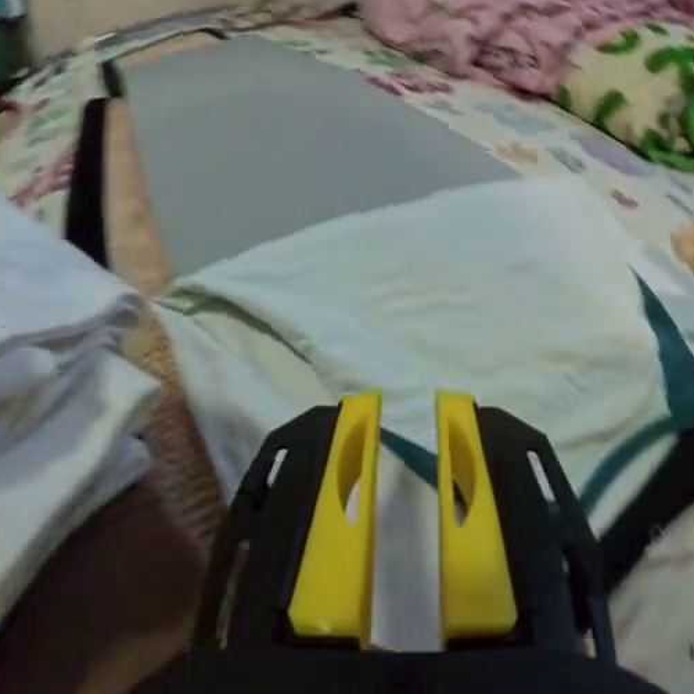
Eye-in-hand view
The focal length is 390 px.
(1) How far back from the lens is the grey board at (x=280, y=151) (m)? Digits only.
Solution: 0.606
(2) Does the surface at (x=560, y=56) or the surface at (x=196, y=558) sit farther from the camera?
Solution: surface at (x=560, y=56)
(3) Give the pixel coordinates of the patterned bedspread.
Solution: (x=626, y=179)
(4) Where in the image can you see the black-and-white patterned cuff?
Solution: Not in view
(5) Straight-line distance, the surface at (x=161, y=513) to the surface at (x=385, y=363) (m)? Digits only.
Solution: 0.223
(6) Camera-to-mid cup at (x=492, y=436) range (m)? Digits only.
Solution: No mid cup visible
